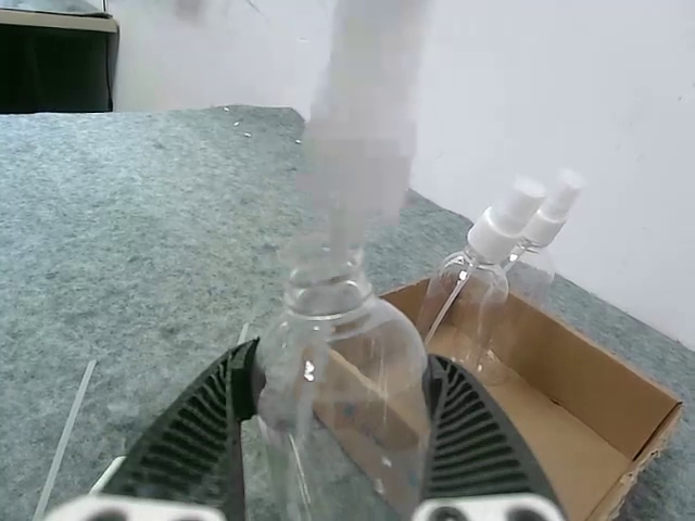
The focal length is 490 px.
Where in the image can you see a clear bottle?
(348, 326)

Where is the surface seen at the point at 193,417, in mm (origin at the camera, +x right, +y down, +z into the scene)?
(-33, 31, 99)

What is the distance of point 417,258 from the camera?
0.462m

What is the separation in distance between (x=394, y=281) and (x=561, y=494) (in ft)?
0.669

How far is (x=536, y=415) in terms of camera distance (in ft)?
1.042

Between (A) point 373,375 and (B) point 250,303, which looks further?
(B) point 250,303

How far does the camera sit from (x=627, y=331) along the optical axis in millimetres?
423

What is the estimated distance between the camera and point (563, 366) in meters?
0.319

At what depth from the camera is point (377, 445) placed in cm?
12.5

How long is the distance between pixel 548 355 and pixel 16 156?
496 mm

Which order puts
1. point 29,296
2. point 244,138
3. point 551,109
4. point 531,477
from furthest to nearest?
point 244,138 > point 551,109 > point 29,296 > point 531,477

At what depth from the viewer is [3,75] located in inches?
42.07

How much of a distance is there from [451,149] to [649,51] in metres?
0.207

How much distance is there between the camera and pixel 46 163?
46.5 cm

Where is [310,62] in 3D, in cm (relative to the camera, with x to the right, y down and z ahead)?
(-6.7, -28.1, 69.3)

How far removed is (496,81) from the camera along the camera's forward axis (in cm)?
49.9

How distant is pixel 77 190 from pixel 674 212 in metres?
0.514

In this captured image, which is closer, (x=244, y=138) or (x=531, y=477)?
(x=531, y=477)
